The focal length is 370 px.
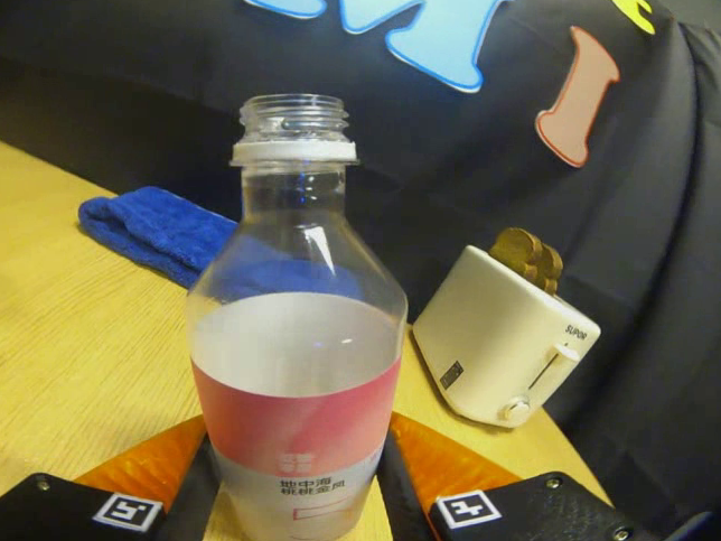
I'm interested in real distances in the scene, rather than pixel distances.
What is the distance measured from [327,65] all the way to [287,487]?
473 mm

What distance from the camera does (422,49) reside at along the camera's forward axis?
39.9 centimetres

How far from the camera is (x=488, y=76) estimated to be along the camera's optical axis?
17.08 inches

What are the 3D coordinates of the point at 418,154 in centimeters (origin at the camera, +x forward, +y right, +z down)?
(45.7, 8.3, -17.6)

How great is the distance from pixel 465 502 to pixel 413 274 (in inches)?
18.32

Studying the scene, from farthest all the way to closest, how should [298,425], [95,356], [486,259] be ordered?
[486,259], [95,356], [298,425]

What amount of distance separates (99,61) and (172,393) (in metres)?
0.492

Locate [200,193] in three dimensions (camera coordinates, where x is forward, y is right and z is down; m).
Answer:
(0.427, -0.208, -0.117)

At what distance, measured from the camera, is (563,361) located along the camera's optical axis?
304mm

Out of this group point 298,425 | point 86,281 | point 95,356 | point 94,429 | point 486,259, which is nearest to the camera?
point 298,425

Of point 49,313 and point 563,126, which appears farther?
point 563,126

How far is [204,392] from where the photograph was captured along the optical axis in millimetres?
84

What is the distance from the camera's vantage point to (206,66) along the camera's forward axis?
1.153 ft

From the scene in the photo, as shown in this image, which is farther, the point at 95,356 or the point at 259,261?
the point at 95,356

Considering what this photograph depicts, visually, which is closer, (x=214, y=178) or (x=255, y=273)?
(x=255, y=273)

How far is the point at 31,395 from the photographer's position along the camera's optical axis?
12.0 cm

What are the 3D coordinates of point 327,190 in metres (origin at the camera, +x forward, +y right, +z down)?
(0.087, -0.008, -0.023)

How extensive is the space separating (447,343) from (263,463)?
1.087 ft

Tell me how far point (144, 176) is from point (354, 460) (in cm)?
47.2

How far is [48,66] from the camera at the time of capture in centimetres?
28.2

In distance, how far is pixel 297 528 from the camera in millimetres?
97

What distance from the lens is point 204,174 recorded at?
0.417 metres
